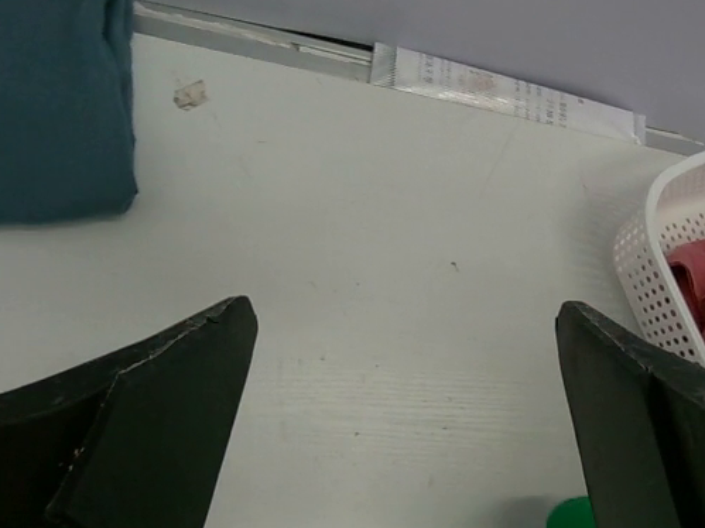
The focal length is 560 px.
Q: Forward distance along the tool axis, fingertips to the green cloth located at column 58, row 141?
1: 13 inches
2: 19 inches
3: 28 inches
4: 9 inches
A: 4
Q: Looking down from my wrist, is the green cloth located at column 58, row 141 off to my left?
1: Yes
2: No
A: 1
